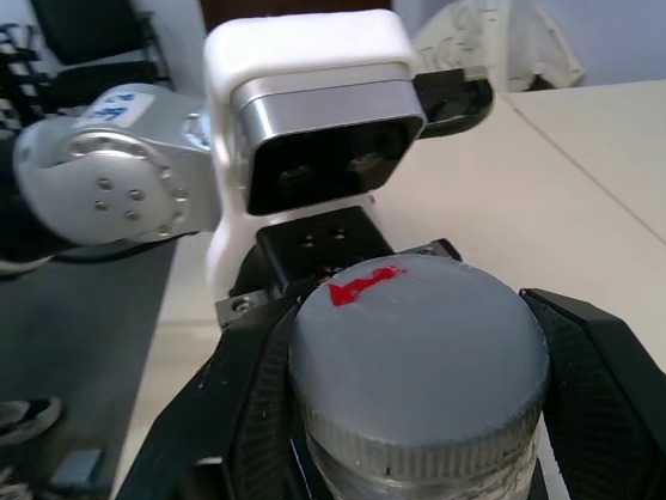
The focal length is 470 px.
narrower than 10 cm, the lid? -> yes
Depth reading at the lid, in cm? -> Maybe 8.1 cm.
